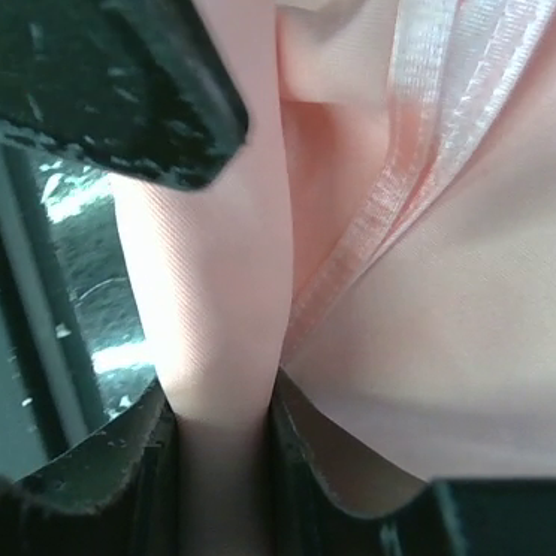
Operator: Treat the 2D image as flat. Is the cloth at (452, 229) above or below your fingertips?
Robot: above
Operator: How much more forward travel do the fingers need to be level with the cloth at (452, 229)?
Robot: approx. 5 mm
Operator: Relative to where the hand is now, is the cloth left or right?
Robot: right
